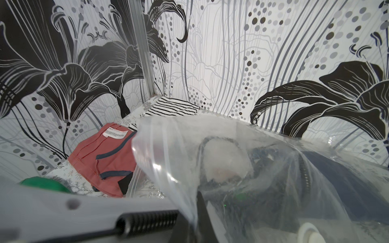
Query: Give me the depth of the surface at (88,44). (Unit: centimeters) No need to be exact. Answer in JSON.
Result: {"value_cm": 44}
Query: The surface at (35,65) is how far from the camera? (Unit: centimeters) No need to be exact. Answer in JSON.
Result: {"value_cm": 35}
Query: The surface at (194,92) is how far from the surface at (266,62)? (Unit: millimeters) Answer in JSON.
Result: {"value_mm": 308}
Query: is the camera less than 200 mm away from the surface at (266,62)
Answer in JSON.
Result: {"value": false}
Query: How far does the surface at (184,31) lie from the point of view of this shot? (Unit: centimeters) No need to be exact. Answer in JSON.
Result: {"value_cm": 52}
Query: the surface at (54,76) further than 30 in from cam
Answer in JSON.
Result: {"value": false}
